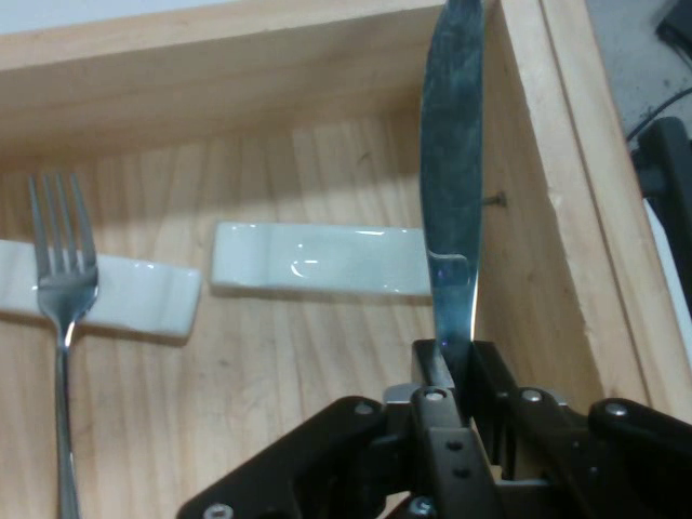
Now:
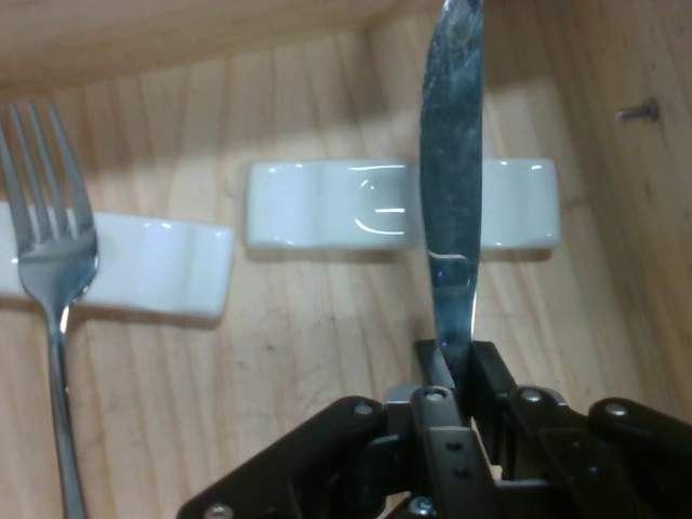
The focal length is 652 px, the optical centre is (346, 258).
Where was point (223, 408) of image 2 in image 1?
[184, 407]
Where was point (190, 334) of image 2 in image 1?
[164, 350]
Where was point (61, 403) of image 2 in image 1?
[61, 398]
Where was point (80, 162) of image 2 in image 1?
[89, 216]
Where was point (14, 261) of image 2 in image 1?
[34, 288]
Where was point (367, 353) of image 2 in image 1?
[297, 369]
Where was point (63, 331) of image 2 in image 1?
[67, 343]
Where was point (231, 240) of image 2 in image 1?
[200, 279]
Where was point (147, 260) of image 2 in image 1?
[135, 291]
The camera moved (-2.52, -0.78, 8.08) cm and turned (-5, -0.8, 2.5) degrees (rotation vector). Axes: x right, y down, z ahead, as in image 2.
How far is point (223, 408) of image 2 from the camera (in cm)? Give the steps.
In image 1: (184, 407)
Lens distortion: small
Without the rotation = (184, 407) rotated by (5, 0.8, -2.5) degrees = (201, 354)
Shift in y = 354 - 408 = -54 px
Pixels from centre = 354 - 258 = 96 px
Depth = (focal length × move down - pixels from centre × move ahead) / shift = (652 × (-0.78) - 96 × 8.08) / (-54) = (-508.56 - 775.68) / (-54) = -1284.24 / (-54) = 23.8 cm
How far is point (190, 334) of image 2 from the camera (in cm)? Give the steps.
In image 1: (164, 350)
Lens distortion: small
Without the rotation = (164, 350) rotated by (5, 0.8, -2.5) degrees = (178, 300)
Shift in y = 300 - 334 = -34 px
Pixels from centre = 300 - 258 = 42 px
Depth = (focal length × move down - pixels from centre × move ahead) / shift = (652 × (-0.78) - 42 × 8.08) / (-34) = (-508.56 - 339.36) / (-34) = -847.92 / (-34) = 24.9 cm
